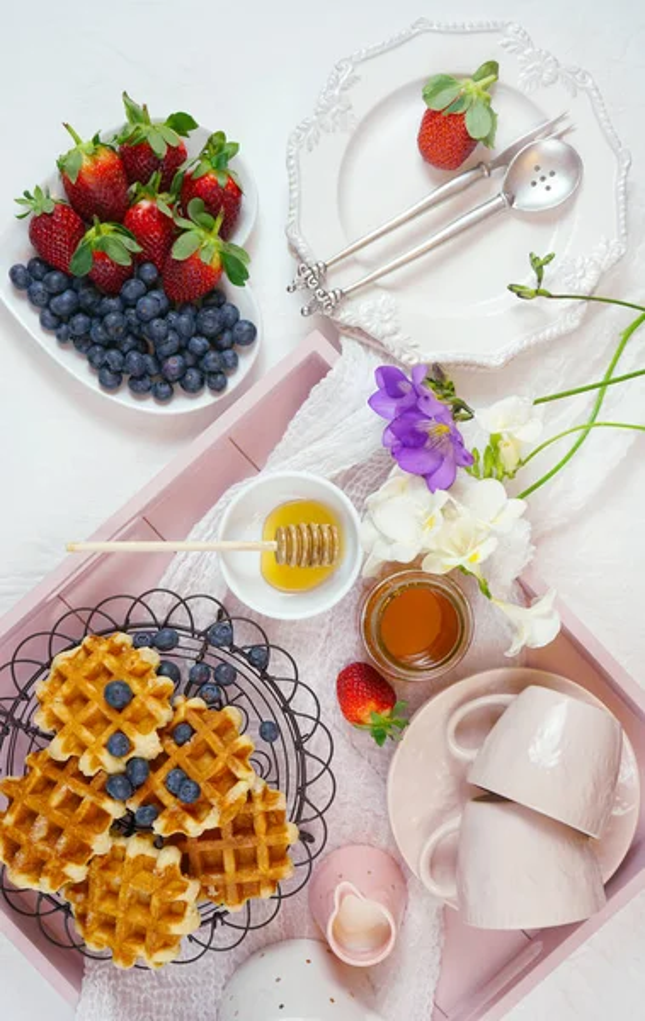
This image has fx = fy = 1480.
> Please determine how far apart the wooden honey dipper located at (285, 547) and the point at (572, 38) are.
Approximately 38.9cm
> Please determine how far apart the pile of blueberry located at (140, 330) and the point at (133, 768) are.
Approximately 27.6cm
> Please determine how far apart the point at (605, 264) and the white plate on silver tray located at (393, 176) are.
Approximately 14.7cm
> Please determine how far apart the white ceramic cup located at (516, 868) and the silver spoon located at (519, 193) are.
Approximately 42.0cm
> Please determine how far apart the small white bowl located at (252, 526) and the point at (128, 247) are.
Approximately 18.8cm
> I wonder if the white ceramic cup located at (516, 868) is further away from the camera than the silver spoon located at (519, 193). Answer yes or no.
No
